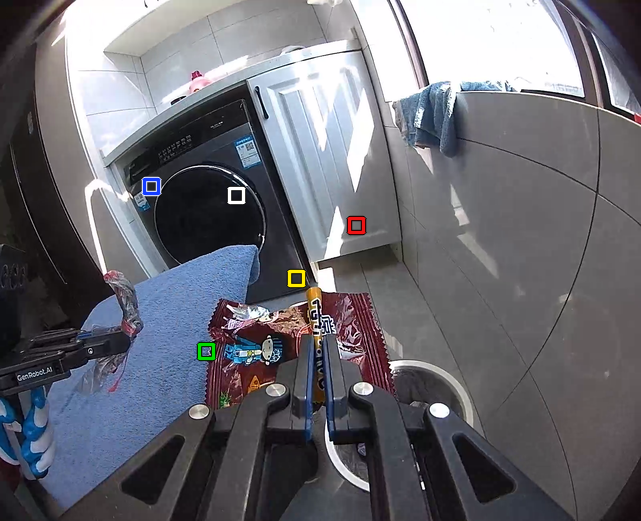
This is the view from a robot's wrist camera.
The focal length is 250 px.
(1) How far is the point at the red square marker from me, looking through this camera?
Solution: Approximately 96.1 cm.
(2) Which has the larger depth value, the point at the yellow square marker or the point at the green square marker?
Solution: The point at the yellow square marker.
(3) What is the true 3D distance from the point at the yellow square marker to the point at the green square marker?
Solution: Approximately 77.8 cm.
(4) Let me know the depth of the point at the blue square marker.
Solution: Approximately 76.2 cm.
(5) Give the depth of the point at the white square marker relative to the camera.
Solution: Approximately 80.7 cm.
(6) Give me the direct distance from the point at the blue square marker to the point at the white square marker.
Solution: Approximately 37.6 cm.
